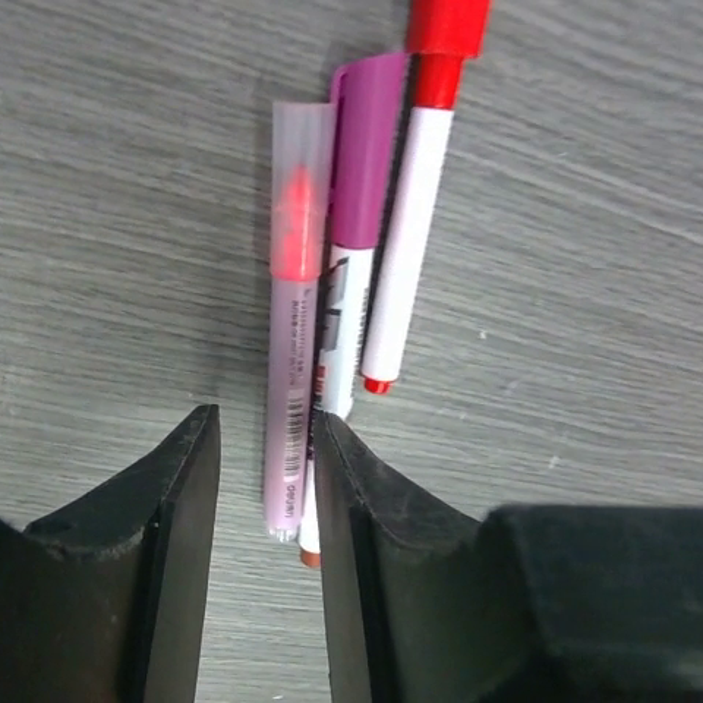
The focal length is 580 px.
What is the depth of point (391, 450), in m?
0.17
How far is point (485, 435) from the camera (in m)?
0.17
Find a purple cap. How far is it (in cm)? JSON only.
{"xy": [365, 87], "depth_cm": 12.1}
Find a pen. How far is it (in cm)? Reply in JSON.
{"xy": [303, 128], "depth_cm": 12.0}
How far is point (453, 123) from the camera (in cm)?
13.4
